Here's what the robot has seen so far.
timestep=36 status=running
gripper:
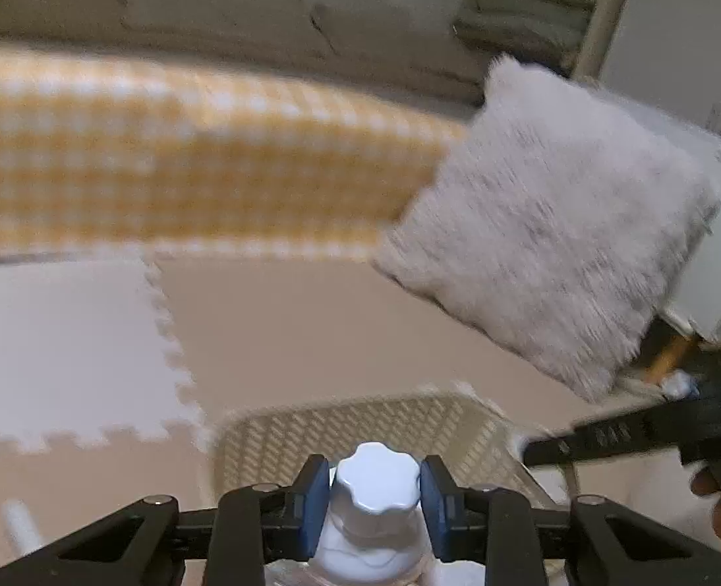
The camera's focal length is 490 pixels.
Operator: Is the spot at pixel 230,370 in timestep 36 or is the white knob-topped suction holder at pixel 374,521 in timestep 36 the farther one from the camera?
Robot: the spot at pixel 230,370 in timestep 36
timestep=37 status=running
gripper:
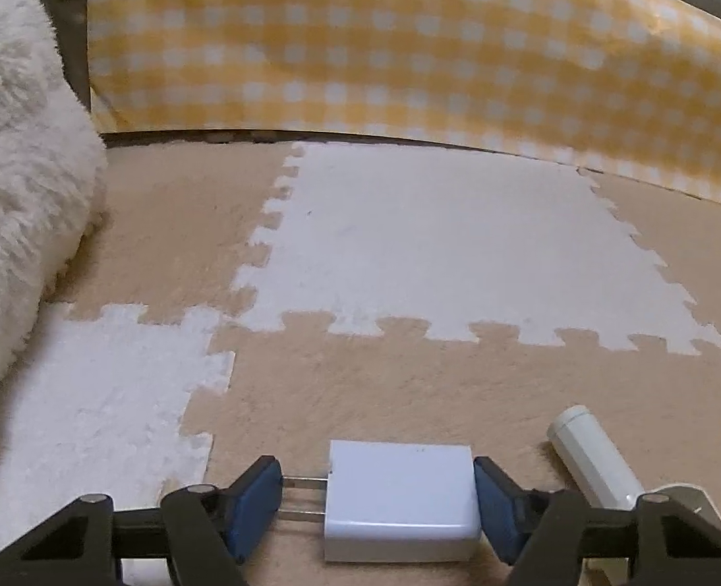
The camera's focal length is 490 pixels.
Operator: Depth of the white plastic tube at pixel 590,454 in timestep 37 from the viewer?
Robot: 16 cm
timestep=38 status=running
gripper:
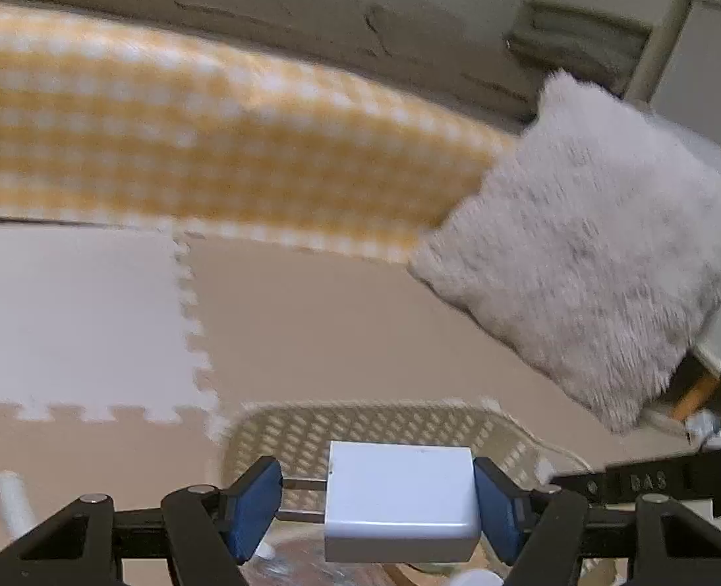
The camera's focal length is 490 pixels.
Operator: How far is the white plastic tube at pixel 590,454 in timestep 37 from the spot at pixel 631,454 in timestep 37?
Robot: 4 cm
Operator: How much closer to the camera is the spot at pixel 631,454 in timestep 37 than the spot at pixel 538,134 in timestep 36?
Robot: 39 cm
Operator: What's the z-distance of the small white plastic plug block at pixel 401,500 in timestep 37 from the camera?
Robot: 13 cm
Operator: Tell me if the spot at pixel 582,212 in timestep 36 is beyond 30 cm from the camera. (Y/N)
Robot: Y
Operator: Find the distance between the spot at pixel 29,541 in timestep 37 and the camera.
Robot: 7 cm
